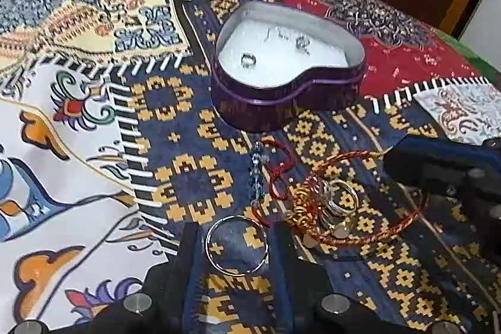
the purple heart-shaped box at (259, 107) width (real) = 0.092 m
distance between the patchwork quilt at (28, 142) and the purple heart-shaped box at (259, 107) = 0.125 m
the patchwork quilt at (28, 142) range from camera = 0.163 m
